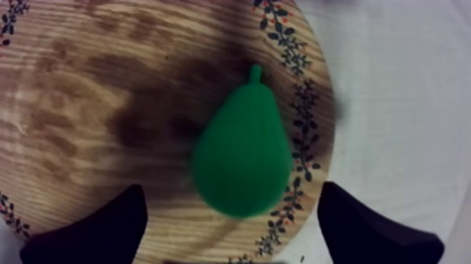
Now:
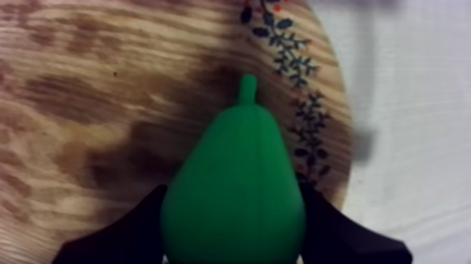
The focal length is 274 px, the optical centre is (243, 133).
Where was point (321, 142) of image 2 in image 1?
[312, 116]
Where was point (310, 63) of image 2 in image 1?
[305, 59]
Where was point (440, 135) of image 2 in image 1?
[407, 121]
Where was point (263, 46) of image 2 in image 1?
[274, 46]
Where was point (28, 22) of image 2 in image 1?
[95, 12]
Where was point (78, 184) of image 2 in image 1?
[123, 143]
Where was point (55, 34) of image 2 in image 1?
[118, 23]
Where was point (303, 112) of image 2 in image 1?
[300, 93]
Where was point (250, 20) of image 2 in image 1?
[266, 27]
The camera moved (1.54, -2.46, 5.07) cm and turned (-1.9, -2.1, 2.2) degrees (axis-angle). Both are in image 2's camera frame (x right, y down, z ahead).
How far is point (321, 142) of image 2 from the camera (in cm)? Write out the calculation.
Match in image 1: (312, 116)
Lens distortion: small
With the camera's turn undone = (312, 116) rotated by (1.9, 2.1, -2.2) degrees = (322, 104)
Parallax in y = 104 - 142 = -38 px
Pixels from centre = 104 - 133 = -29 px
Depth = (focal length · move down - pixels from centre · move ahead) / parallax = (274 · (-2.46) - (-29) · 5.07) / (-38) = (-674.04 - (-147.03)) / (-38) = -527.01 / (-38) = 13.9 cm
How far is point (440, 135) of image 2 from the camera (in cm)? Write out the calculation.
Match in image 1: (407, 121)
Lens distortion: too large to triangulate
Estimated depth ≈ 15.4 cm
